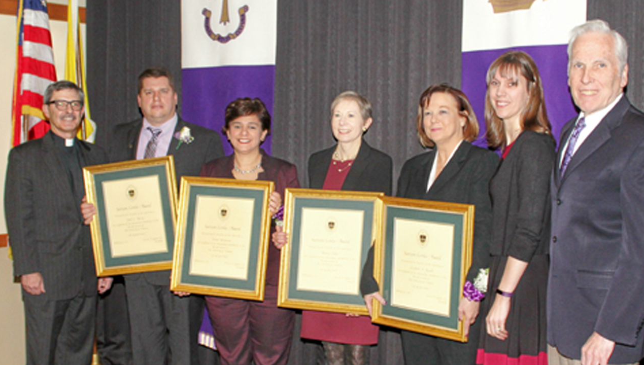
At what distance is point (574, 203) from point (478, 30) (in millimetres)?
1791

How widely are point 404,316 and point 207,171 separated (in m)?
1.62

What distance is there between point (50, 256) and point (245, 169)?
4.77ft

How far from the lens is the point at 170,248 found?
126 inches

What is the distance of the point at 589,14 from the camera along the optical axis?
3066 mm

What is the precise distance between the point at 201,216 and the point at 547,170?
1.96m

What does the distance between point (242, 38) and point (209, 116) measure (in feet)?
2.50

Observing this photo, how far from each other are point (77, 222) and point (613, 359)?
10.6ft

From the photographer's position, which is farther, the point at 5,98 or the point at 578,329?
the point at 5,98

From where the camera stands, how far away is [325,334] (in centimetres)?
310

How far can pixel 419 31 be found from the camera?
3.64 m

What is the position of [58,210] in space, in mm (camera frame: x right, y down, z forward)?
(-1790, 188, 3372)

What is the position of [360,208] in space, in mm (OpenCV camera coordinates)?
(216, 144, 2779)

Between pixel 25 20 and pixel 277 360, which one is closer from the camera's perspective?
pixel 277 360

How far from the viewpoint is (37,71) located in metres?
4.43

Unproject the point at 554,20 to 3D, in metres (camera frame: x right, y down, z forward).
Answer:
(1.47, -1.03, 3.12)

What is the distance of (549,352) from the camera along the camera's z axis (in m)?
2.23

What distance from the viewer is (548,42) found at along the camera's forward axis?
3154mm

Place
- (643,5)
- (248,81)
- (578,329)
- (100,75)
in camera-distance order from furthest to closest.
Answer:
1. (100,75)
2. (248,81)
3. (643,5)
4. (578,329)

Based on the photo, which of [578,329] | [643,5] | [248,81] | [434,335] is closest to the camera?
[578,329]

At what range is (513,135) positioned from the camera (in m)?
2.48

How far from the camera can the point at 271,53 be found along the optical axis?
13.8 ft

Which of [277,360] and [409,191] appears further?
[277,360]
